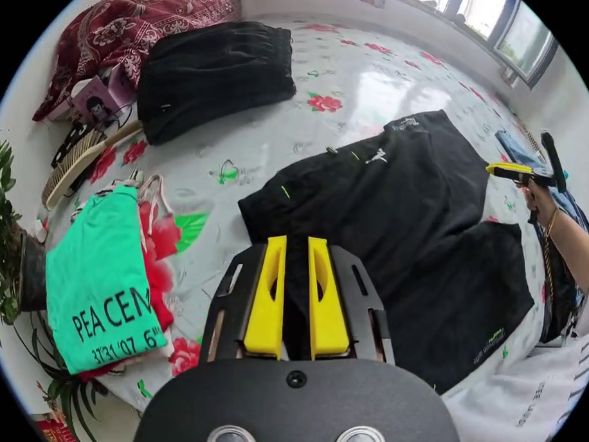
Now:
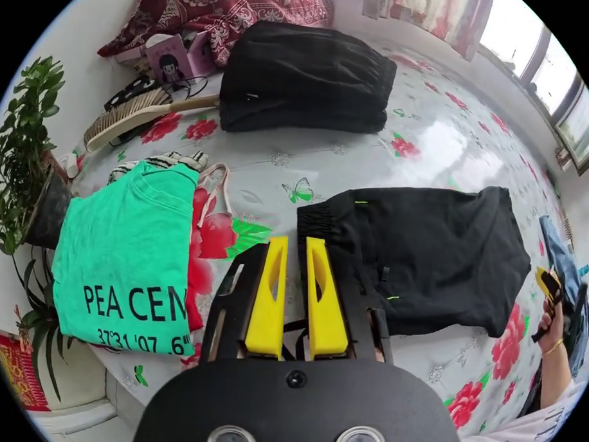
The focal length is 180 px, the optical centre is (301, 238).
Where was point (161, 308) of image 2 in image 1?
[129, 309]
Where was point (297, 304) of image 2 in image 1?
hidden
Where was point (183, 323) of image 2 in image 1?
[150, 317]
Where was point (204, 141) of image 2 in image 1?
[139, 161]
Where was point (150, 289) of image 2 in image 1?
[117, 295]
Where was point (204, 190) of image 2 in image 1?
[147, 202]
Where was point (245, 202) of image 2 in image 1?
[181, 198]
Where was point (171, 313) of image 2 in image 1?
[137, 310]
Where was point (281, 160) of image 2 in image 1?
[205, 152]
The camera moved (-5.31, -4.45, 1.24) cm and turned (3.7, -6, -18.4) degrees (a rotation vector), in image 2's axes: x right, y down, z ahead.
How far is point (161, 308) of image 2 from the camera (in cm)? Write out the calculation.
Match in image 1: (129, 309)
Lens distortion: too large to triangulate
Estimated depth ≈ 14.0 cm
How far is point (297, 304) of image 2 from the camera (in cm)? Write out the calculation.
Match in image 1: hidden, so can't triangulate
Estimated depth ≈ 21.2 cm
